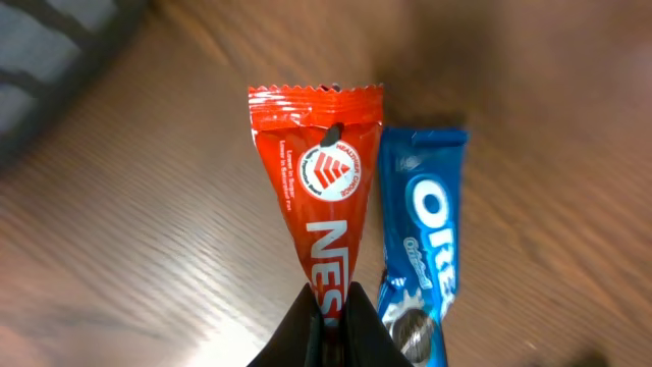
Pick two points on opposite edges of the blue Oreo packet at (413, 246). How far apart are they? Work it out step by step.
Real size ~ 4.7 cm
Edge pixels: (384, 244), (457, 249)
Size in the image = sqrt((457 - 384)**2 + (249 - 244)**2) = 73 px
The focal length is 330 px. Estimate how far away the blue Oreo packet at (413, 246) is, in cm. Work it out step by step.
Distance from the camera = focal length * real size / size in the image = 330 * 4.7 / 73 = 21.2 cm
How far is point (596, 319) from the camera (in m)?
0.242
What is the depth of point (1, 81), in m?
0.166
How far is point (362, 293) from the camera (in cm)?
8.6
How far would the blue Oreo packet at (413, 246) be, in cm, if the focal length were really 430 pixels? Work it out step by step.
Distance from the camera = focal length * real size / size in the image = 430 * 4.7 / 73 = 27.7 cm
